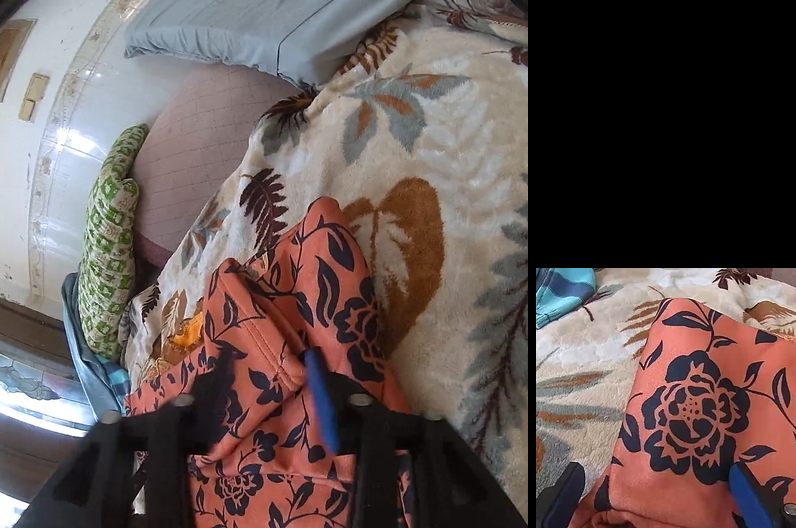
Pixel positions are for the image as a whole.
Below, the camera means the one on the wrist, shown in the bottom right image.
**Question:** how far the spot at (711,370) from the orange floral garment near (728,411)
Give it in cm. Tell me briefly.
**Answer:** Around 2.7 centimeters.

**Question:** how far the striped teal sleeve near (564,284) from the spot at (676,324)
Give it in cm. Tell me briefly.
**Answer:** Around 23.6 centimeters.

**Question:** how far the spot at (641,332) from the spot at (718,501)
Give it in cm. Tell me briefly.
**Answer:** Around 17.6 centimeters.

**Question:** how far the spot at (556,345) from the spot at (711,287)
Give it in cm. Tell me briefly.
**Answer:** Around 22.8 centimeters.

